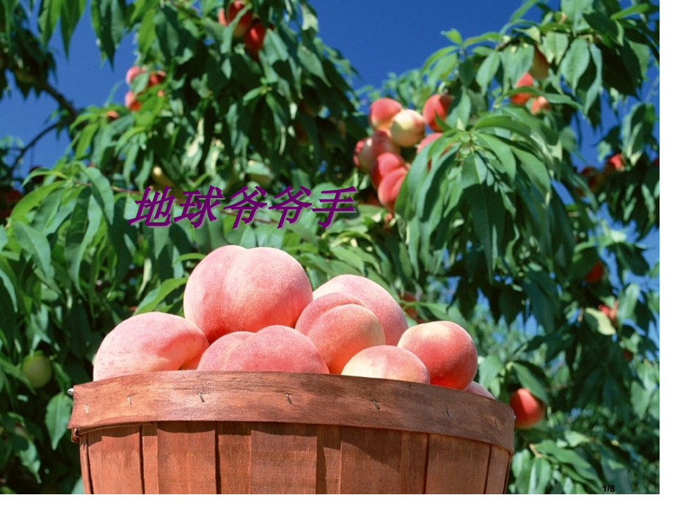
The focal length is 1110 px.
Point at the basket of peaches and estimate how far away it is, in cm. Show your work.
Location: (289, 392)
Opposite edges: (80, 385), (513, 414)
Size in pixels = sqrt((513 - 80)^2 + (414 - 385)^2) = 434 px
True size ≈ 30.1 cm
Depth = focal length * true size / size in pixels = 1110 * 30.1 / 434 = 77.0 cm
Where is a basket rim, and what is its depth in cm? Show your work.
Location: (292, 403)
Opposite edges: (75, 392), (512, 414)
Size in pixels = sqrt((512 - 75)^2 + (414 - 392)^2) = 438 px
True size ≈ 29.2 cm
Depth = focal length * true size / size in pixels = 1110 * 29.2 / 438 = 74.0 cm
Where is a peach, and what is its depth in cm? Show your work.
Location: (245, 290)
Opposite edges: (183, 299), (308, 281)
Size in pixels = sqrt((308 - 183)^2 + (299 - 281)^2) = 126 px
True size ≈ 9.8 cm
Depth = focal length * true size / size in pixels = 1110 * 9.8 / 126 = 86.3 cm
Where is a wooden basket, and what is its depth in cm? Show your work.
Location: (288, 437)
Opposite edges: (68, 426), (512, 441)
Size in pixels = sqrt((512 - 68)^2 + (441 - 426)^2) = 444 px
True size ≈ 29.7 cm
Depth = focal length * true size / size in pixels = 1110 * 29.7 / 444 = 74.2 cm
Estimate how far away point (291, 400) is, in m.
0.731
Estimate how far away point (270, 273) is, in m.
0.856
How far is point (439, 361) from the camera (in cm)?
84.1
